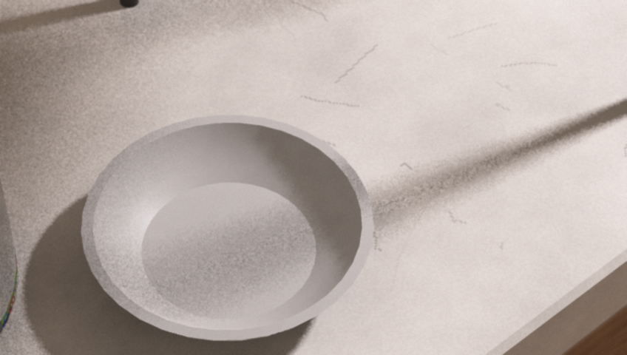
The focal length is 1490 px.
Question: Would you say the spot at x=103, y=340 is behind the spot at x=372, y=75, depth-wise, from the camera's view? Return a boolean.
Answer: false

Question: Which is nearer in depth, the spot at x=265, y=29 or the spot at x=162, y=264?
Answer: the spot at x=162, y=264

Question: What's the camera depth reading for the bowl at x=227, y=227? In meters, please.
Answer: 0.397 m

Question: Quick one: depth of the spot at x=108, y=265? In meters, please.
Answer: 0.377 m

Question: In three-dimensional space, how far apart are the bowl at x=227, y=227 and the spot at x=265, y=29? In meters, please.
Answer: 0.082 m

Question: Find the depth of the spot at x=262, y=291. In meters, please.
Answer: 0.384 m

Question: How much is the distance from the spot at x=162, y=264 to the spot at x=372, y=75? In meters, please.
Answer: 0.095 m

Question: Compute the depth of the spot at x=171, y=186 in camera coordinates. In meters, please.
Answer: 0.404 m

